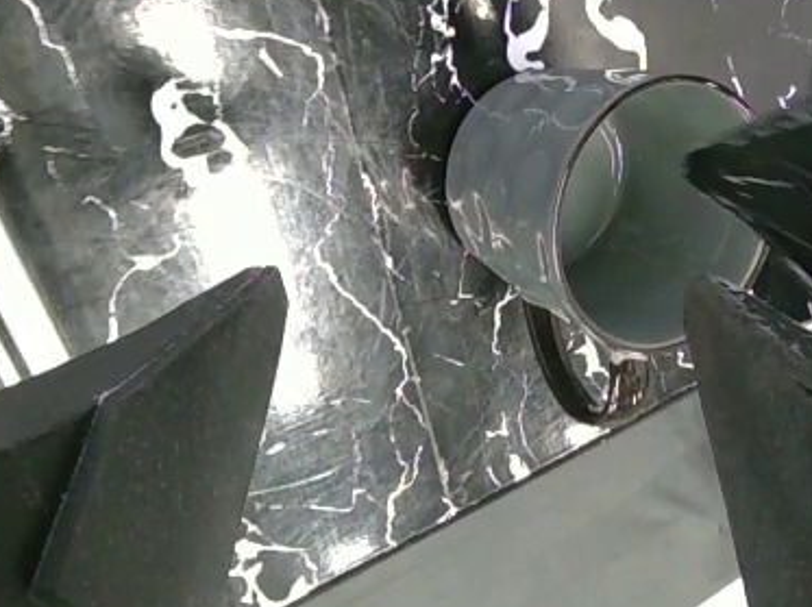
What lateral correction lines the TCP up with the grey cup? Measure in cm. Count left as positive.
-5.7
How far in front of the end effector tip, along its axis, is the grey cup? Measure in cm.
12.2
